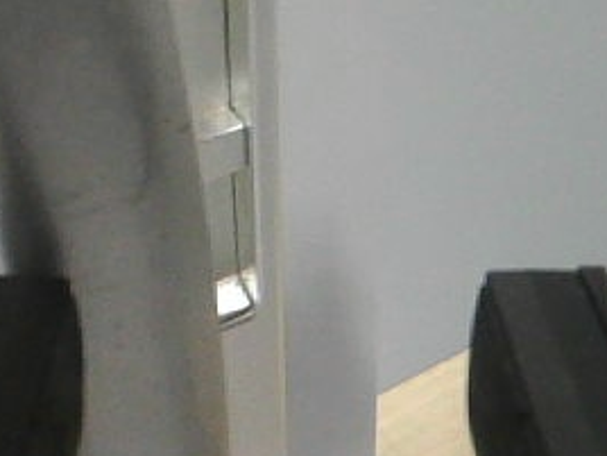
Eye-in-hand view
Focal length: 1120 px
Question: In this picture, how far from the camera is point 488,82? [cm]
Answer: Around 200.5 centimeters

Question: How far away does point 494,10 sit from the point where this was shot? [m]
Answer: Around 2.234 meters

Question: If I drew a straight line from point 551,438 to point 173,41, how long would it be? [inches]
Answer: Around 2.3 inches

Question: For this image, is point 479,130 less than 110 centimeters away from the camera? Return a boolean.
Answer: False

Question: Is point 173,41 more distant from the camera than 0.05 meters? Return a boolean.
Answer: True

